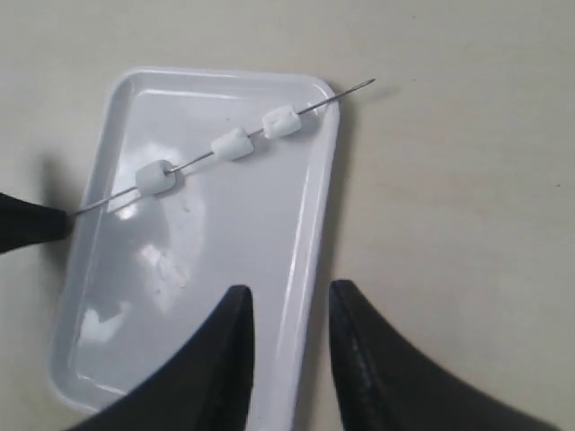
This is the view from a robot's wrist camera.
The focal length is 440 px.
0.1 meters forward along the gripper axis — would that still leave it short of the tray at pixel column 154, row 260? (yes/no)
Answer:
Yes.
Can you confirm the tray lies to the right of the end effector? (yes/no)
Answer:
No.
